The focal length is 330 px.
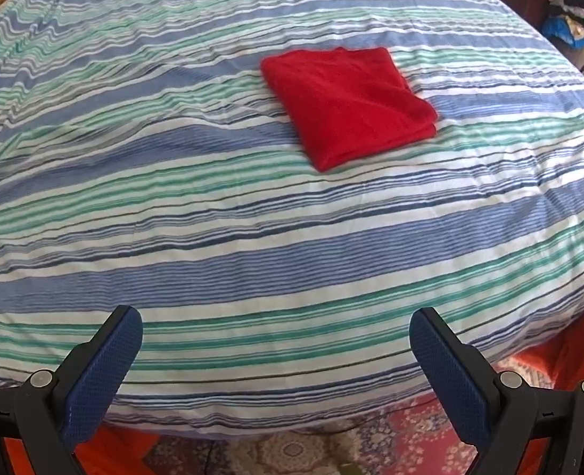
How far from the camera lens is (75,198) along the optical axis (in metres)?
0.386

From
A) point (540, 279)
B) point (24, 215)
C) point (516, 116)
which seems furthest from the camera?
point (516, 116)

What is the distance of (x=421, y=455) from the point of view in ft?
1.981

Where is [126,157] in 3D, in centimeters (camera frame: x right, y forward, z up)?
(-23.7, 41.7, 11.2)

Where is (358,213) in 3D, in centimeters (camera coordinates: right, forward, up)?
(7.2, 34.7, 2.5)

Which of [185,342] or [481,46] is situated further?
[481,46]

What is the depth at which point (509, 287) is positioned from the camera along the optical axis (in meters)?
0.292

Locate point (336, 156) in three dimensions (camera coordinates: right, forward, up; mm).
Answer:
(55, 386, 97)

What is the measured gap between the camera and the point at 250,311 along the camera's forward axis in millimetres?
305

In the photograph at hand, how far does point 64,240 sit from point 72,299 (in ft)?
0.297

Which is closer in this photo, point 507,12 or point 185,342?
point 185,342

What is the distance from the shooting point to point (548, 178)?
0.356 metres

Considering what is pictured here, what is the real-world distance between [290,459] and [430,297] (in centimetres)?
56.3

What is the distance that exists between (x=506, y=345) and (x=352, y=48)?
517 millimetres

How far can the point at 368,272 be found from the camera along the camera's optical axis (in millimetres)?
315

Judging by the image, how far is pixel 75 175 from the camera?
16.04 inches

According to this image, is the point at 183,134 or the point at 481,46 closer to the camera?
the point at 183,134

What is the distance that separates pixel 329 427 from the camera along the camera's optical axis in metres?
0.654

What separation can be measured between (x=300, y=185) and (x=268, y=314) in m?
0.150

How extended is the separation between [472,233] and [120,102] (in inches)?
22.71

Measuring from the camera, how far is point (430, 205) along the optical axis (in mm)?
348

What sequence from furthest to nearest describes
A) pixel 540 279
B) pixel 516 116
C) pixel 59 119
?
pixel 59 119 > pixel 516 116 > pixel 540 279

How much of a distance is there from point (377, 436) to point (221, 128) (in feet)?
2.322
